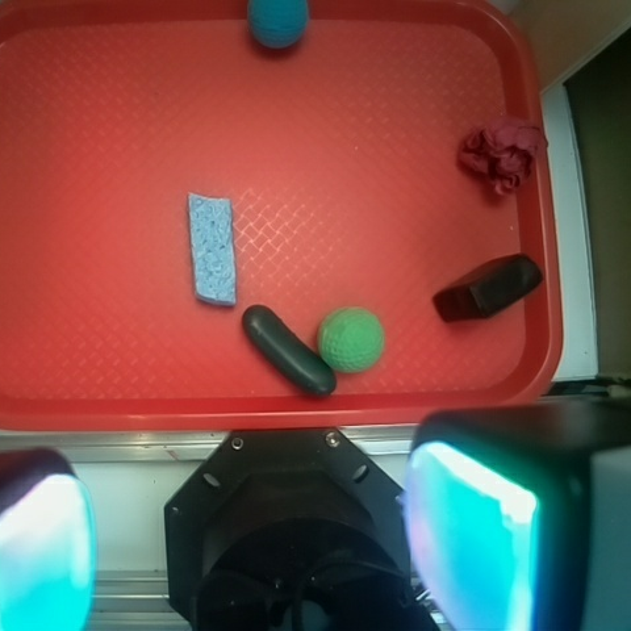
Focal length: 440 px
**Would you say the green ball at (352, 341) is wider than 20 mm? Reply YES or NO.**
YES

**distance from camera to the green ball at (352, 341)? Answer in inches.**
It's 10.2 in away.

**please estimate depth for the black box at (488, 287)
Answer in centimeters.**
The camera is 25.4 cm from the black box at (488, 287).

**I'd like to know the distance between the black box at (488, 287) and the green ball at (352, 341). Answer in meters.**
0.087 m

